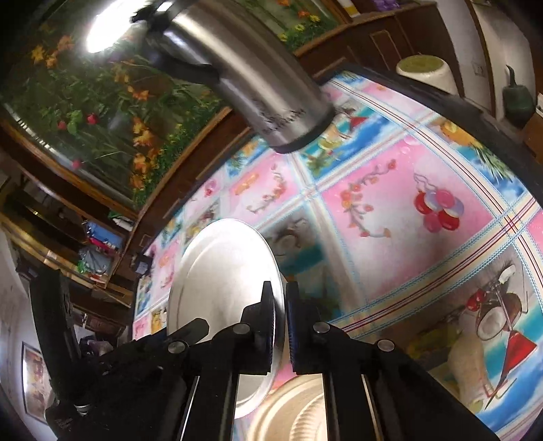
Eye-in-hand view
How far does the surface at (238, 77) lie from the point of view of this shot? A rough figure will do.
21 cm

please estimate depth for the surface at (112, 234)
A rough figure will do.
135 cm

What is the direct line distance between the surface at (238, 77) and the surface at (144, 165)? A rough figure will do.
117 cm

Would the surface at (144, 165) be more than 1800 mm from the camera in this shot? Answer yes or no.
no

